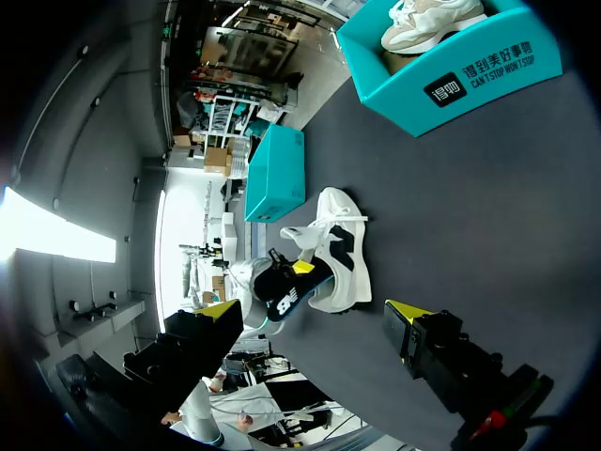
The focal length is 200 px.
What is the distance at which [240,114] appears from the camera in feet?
10.024

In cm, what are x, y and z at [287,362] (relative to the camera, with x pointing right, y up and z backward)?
(-28.8, -146.5, -185.2)

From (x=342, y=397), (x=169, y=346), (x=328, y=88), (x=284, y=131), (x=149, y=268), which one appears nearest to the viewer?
(x=169, y=346)

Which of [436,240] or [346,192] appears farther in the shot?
[346,192]

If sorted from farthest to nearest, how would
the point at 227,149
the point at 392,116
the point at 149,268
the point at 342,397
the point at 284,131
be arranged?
the point at 149,268 → the point at 227,149 → the point at 284,131 → the point at 342,397 → the point at 392,116

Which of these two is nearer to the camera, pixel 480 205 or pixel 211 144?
pixel 480 205

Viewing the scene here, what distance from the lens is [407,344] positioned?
7.5cm

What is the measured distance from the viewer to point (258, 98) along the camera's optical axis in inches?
105.20

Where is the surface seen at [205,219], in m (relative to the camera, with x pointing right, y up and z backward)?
(-2.293, 0.256, -3.732)

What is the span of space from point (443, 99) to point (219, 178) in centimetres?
494.8

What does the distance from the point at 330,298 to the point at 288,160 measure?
1.608ft

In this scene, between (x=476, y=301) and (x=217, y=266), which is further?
(x=217, y=266)

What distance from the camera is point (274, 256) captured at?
44.2 cm

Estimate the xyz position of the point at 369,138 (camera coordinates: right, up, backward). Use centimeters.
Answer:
(12.9, 21.5, -40.8)

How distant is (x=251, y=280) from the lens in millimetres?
465

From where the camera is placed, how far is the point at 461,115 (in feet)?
0.689

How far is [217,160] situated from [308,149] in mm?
2475

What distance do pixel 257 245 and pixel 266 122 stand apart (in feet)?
10.315

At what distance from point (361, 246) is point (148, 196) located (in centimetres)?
529.4

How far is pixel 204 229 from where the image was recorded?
372.0 centimetres

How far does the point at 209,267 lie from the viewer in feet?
12.391

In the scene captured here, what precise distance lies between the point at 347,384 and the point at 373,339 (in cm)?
19.0

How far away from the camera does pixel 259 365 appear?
366.9 centimetres
